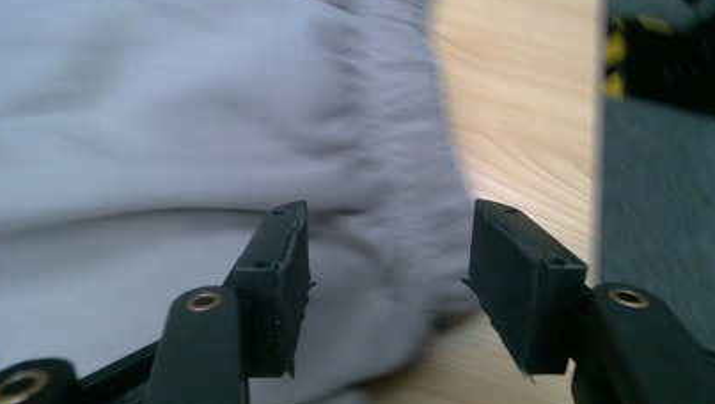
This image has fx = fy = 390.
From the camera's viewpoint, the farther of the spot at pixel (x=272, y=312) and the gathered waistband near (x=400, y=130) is the gathered waistband near (x=400, y=130).
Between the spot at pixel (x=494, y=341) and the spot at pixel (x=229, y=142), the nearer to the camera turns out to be the spot at pixel (x=494, y=341).
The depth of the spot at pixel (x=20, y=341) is one hundred thirty-one millimetres.
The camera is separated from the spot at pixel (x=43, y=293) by one hundred thirty-seven millimetres.
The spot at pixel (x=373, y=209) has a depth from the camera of one hundred fifty millimetres.
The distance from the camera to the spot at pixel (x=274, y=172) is one hundred fifty-eight millimetres.
